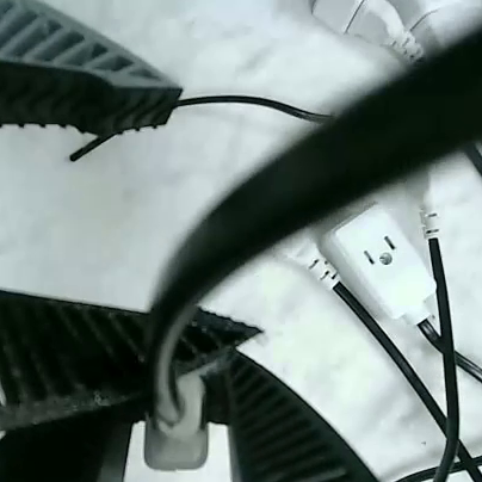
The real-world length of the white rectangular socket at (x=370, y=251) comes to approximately 5 cm.
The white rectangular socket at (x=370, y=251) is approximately 3 cm in width.
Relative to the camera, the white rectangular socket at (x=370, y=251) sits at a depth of 24 cm.
